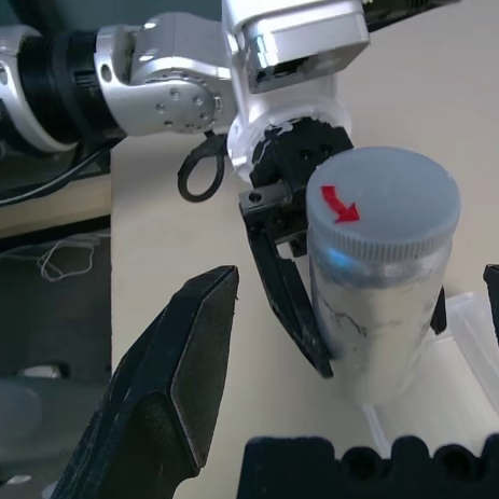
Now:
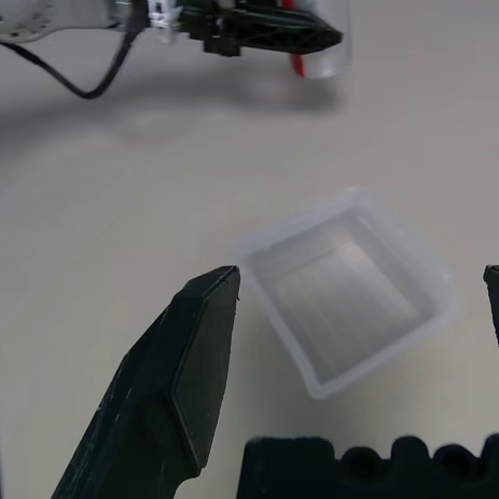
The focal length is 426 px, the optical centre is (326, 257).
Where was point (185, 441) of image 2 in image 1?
on the gripper
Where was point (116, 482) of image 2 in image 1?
on the gripper
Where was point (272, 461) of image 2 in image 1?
on the gripper
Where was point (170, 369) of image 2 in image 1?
on the gripper
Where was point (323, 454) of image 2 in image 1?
on the gripper
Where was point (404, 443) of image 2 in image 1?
on the gripper
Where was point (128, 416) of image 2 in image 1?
on the gripper
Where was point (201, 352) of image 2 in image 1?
on the gripper
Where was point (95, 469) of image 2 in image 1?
on the gripper
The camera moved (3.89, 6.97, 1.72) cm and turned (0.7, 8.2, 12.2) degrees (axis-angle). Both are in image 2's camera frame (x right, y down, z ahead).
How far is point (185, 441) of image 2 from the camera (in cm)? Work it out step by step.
In image 1: it moves with the camera, so can't triangulate
Depth by eye ≈ 8.0 cm
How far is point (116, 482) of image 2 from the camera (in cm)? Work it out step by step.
In image 1: it moves with the camera, so can't triangulate
Depth by eye ≈ 6.4 cm
